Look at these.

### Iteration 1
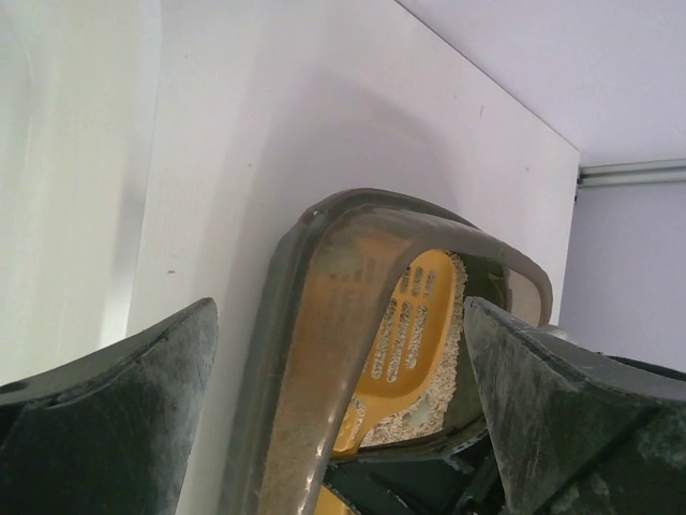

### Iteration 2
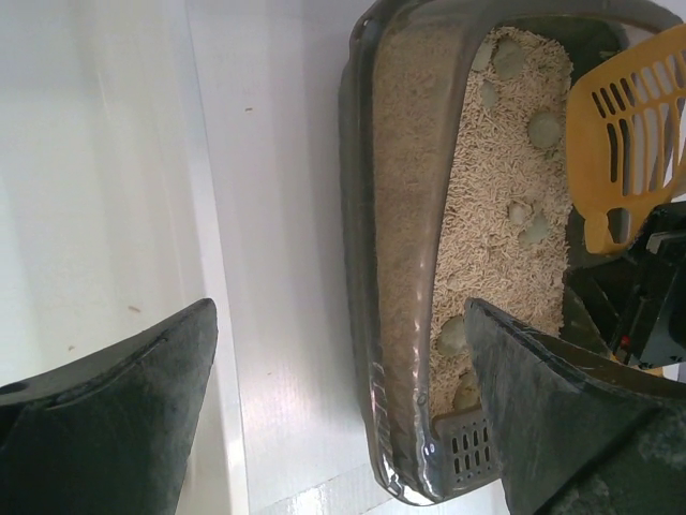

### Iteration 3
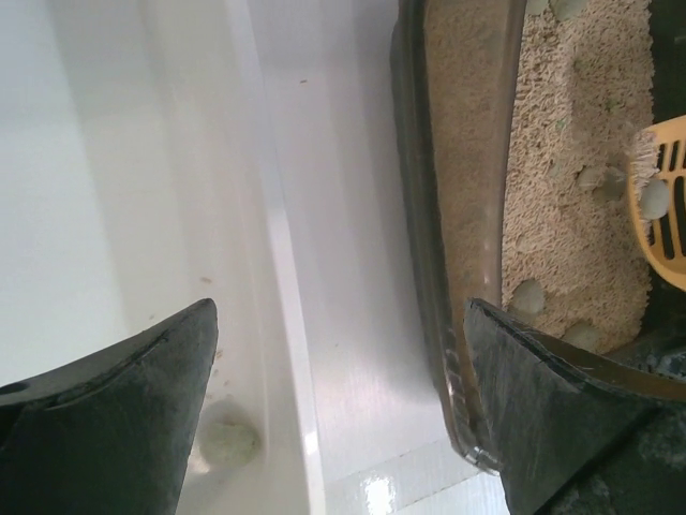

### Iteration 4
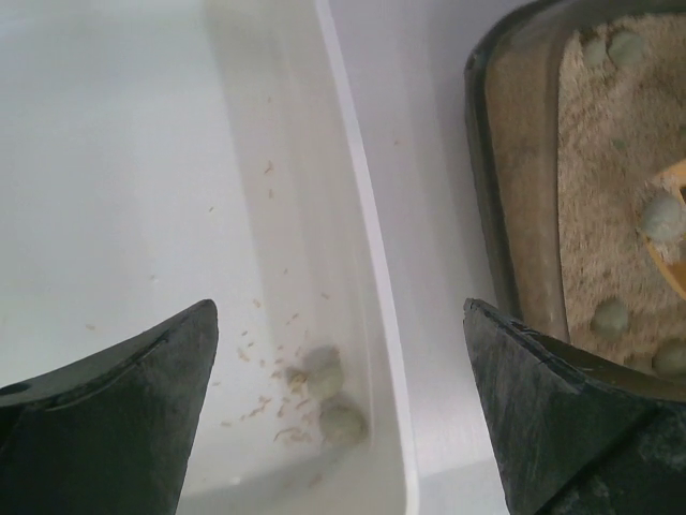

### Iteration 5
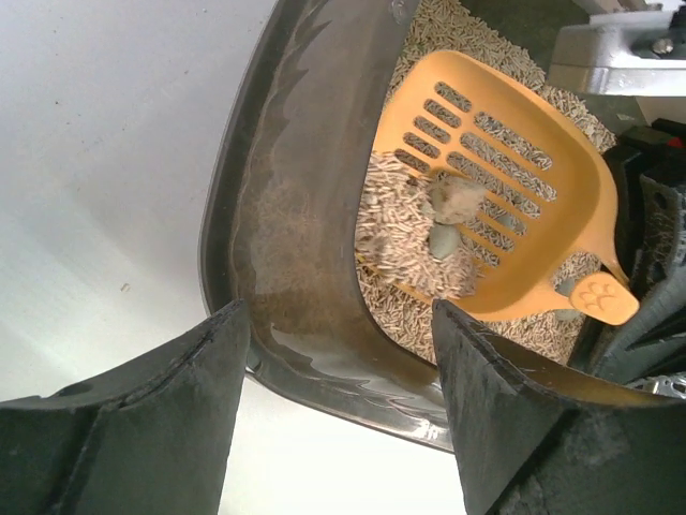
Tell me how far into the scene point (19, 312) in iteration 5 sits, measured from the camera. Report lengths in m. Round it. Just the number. 0.18
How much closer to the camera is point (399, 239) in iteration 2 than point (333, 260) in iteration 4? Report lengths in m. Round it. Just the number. 0.11
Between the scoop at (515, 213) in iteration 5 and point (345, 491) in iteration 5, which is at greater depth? point (345, 491) in iteration 5
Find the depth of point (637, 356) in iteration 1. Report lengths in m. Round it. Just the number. 0.66
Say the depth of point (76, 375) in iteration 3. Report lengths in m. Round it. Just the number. 0.08
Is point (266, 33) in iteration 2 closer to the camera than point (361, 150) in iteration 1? yes
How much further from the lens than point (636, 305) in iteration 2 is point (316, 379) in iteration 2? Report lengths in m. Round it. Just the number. 0.07
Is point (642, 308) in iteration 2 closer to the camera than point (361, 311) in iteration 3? yes
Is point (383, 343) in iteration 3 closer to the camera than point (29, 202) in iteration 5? no
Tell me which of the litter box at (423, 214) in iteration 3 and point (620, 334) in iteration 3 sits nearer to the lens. litter box at (423, 214) in iteration 3
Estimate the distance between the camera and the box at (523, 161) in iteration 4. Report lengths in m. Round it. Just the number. 0.27
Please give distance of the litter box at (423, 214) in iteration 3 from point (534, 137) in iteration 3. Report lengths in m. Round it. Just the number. 0.13
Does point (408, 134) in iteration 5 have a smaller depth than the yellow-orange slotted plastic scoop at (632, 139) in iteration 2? yes
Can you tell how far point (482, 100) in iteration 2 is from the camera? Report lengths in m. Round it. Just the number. 0.32
